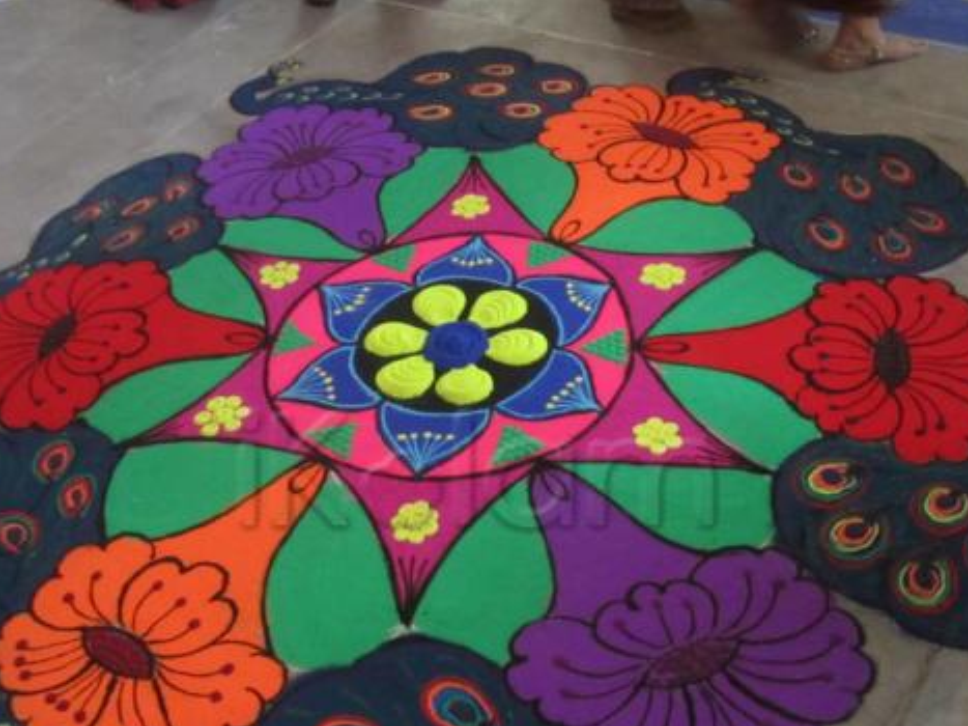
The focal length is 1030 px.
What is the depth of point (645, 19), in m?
2.635
